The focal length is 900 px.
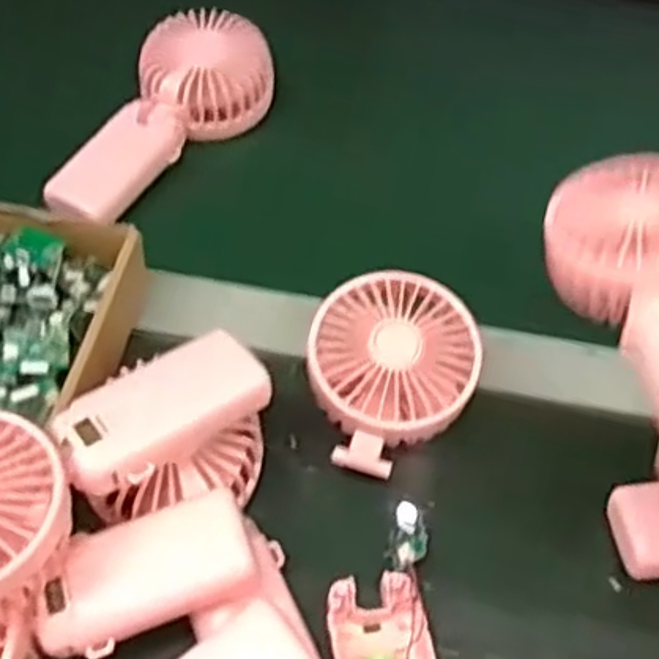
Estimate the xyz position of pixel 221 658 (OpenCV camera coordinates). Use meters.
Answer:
(-0.044, 0.134, 0.371)

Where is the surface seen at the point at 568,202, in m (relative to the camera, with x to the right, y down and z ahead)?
(0.121, -0.064, 0.451)

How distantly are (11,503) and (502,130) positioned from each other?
2.005 ft

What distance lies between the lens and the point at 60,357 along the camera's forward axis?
0.442m

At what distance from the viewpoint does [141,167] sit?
55.5 cm

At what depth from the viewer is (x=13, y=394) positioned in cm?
42.1

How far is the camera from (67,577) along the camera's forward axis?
1.259ft

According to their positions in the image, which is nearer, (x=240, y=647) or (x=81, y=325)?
(x=240, y=647)

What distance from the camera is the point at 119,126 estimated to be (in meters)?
0.563

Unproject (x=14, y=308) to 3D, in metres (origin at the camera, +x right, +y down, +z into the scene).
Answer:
(-0.162, -0.011, 0.467)

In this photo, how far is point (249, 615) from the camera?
0.379 metres

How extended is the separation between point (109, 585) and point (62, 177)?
0.873 feet

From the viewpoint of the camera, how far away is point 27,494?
1.214ft

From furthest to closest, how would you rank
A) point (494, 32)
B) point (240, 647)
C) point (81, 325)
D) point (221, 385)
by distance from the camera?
1. point (494, 32)
2. point (81, 325)
3. point (221, 385)
4. point (240, 647)

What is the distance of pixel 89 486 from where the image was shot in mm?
384

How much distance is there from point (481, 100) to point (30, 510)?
60.7 cm

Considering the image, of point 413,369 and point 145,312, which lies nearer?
point 413,369

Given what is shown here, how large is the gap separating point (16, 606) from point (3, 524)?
1.50 inches

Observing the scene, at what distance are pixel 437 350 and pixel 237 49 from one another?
250 millimetres

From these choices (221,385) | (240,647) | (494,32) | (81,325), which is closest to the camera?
(240,647)

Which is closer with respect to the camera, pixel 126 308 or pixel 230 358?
pixel 230 358

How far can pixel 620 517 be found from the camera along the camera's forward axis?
0.444m
